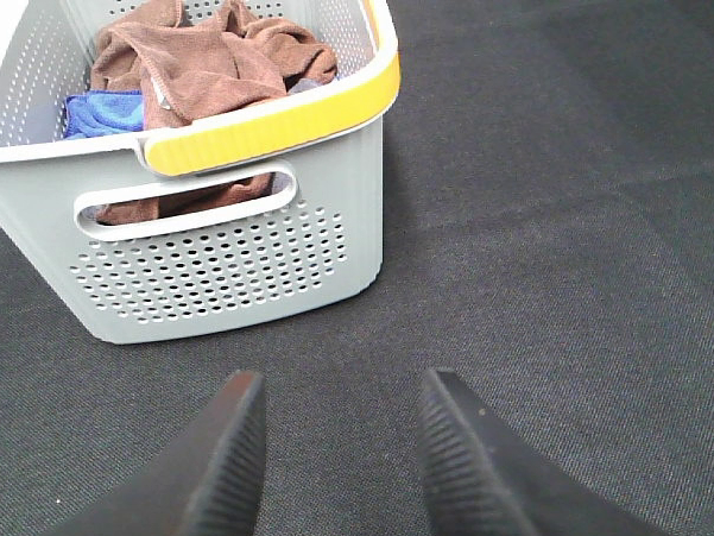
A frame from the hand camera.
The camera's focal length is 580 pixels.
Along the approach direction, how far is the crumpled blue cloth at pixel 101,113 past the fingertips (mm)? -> ~403 millimetres
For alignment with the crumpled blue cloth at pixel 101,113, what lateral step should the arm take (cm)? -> 19.1 centimetres to the left
